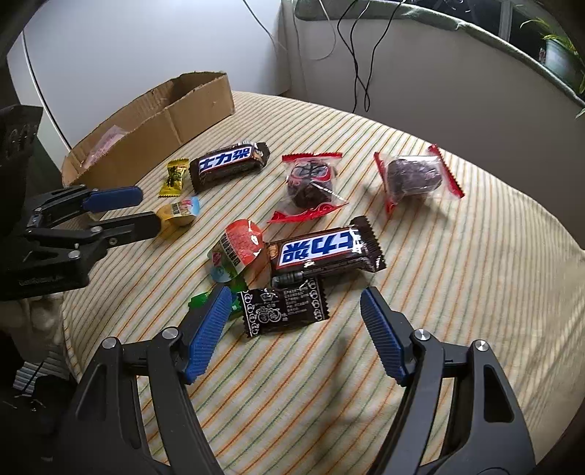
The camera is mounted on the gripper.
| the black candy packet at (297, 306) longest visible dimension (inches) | 2 |
